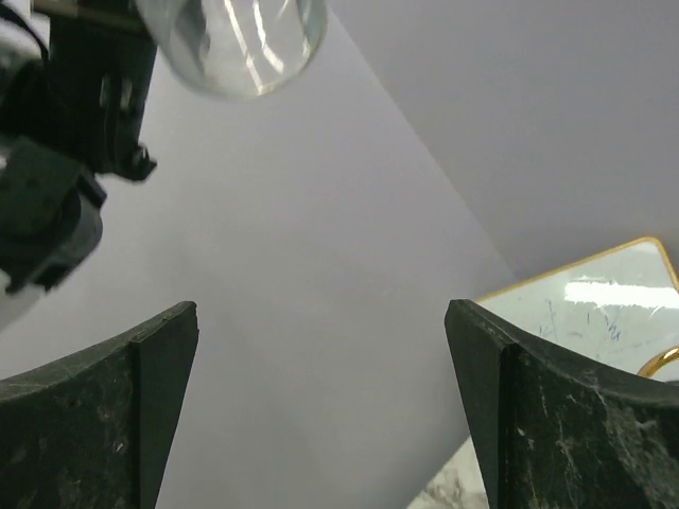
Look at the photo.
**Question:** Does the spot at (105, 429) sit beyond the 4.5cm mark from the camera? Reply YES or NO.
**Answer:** YES

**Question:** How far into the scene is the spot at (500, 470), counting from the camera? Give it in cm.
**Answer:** ~10.3cm

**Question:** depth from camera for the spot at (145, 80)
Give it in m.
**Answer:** ~0.261m

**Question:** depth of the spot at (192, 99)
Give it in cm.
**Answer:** ~63.6cm

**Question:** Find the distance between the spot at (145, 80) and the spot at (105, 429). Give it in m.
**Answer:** ~0.238m

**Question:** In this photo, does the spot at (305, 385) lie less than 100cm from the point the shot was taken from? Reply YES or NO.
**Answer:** YES

